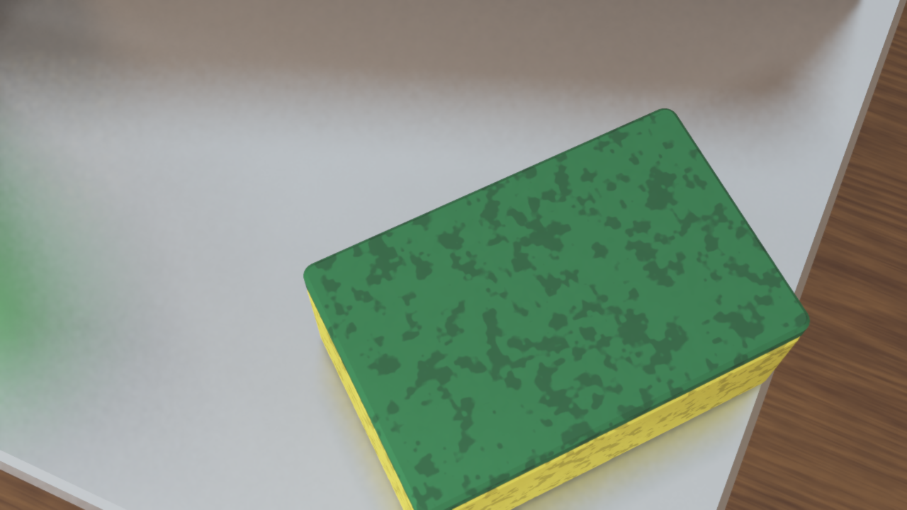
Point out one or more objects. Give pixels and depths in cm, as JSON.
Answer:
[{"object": "sponge", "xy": [553, 319], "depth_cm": 24.6}]

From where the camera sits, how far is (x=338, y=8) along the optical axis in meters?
0.322

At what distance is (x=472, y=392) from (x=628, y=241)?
0.047 metres

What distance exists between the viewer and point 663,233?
254mm

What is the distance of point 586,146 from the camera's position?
26.2 cm

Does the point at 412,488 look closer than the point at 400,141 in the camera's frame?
Yes

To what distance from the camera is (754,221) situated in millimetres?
297

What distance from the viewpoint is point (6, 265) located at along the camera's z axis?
292mm

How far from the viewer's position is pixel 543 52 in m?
0.317

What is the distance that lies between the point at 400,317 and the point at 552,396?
0.114 feet

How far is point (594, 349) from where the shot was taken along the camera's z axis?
0.243 meters

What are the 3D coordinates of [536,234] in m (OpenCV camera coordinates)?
(0.017, -0.004, 0.253)

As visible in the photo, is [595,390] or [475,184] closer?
[595,390]

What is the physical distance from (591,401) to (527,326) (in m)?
0.020

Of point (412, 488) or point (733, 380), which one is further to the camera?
point (733, 380)

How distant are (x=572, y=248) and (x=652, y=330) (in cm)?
2.4

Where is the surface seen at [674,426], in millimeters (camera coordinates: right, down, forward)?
(50, 39, 273)

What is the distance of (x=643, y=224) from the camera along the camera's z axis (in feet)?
0.835
